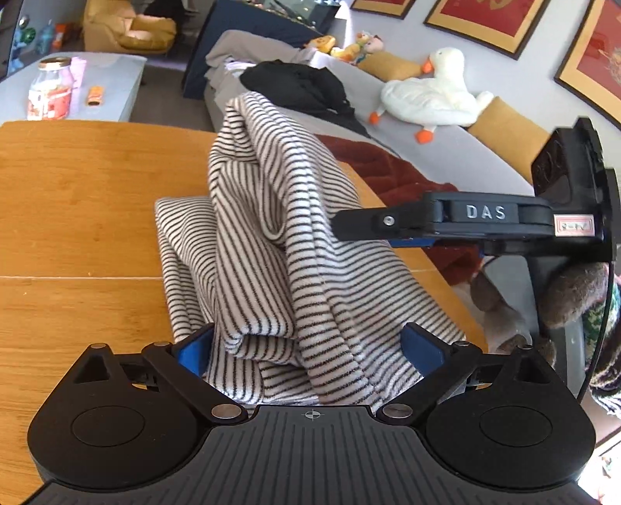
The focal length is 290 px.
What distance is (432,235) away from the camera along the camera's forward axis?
12.8cm

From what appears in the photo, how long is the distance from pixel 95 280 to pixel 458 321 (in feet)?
1.190

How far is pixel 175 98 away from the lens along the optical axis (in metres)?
1.832

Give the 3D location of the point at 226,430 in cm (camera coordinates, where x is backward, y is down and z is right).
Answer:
(-5.4, 3.8, -1.9)

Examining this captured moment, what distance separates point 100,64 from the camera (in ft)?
2.510

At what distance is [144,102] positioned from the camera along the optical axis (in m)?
1.580

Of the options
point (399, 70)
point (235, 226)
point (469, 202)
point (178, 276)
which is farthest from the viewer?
point (399, 70)

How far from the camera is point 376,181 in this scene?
0.600m

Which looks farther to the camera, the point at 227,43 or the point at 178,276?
the point at 227,43

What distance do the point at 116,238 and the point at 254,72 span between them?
1258mm

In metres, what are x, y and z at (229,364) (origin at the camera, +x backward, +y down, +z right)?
(-0.124, 0.049, -0.038)

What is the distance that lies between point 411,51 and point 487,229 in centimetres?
184.8

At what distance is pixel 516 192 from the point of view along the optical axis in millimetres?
814

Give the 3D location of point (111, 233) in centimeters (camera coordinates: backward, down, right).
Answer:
(-18.1, -1.8, -15.1)

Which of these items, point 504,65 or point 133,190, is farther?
point 504,65

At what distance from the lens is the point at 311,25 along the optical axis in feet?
6.317

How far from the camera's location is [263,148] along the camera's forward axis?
0.153 meters

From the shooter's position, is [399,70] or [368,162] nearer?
[368,162]

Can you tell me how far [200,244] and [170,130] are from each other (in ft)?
0.881

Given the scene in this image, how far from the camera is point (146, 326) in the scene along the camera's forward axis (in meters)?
0.150

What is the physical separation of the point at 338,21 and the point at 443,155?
1855mm

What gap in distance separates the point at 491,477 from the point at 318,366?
0.095 m

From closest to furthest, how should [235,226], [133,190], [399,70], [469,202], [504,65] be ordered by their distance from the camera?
[469,202]
[235,226]
[133,190]
[504,65]
[399,70]
